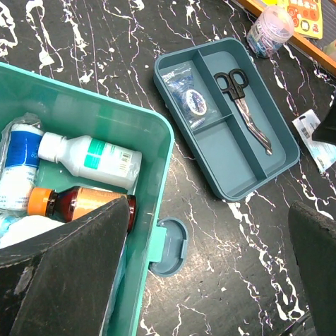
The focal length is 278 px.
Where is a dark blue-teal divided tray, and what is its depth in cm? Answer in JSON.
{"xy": [229, 151], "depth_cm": 40.2}
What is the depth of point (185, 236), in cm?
24.4
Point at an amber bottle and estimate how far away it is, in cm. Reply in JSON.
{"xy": [75, 201], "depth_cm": 26.5}
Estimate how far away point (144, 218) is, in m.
0.25
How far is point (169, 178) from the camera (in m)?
0.36
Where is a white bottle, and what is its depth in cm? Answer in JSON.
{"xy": [89, 155], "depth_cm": 28.0}
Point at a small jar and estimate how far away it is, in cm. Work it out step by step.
Location: (270, 32)
Edge pixels: (257, 18), (282, 44)
Span in the image = sqrt((282 - 257)^2 + (44 - 18)^2) = 36 px
Actual span: about 5.7 cm
Distance from the camera = focal length * actual span / span in the image = 278 * 5.7 / 36 = 44.0 cm
